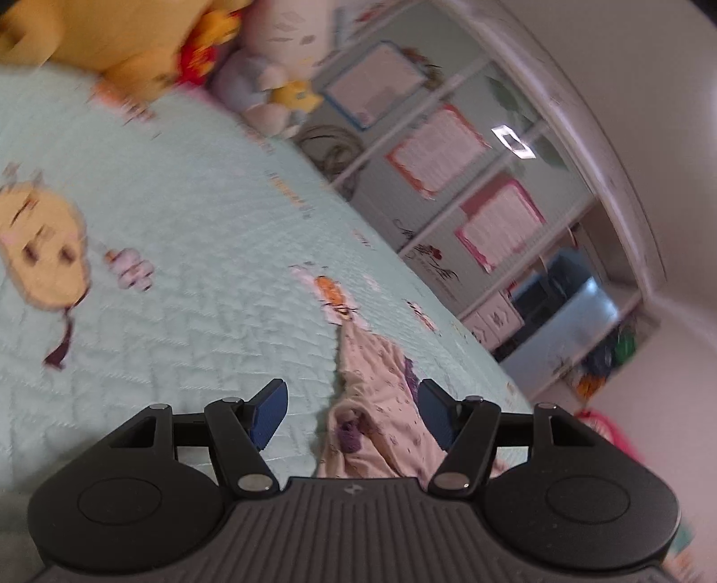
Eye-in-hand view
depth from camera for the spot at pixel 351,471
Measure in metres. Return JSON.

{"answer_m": 0.234}

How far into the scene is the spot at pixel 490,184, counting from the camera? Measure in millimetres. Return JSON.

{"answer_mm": 2148}

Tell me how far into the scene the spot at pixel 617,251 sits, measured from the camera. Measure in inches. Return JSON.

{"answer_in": 92.0}

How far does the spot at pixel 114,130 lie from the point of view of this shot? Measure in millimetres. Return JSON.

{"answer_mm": 271}

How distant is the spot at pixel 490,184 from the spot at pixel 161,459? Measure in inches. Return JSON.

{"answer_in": 98.1}

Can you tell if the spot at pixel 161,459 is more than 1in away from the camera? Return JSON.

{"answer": true}

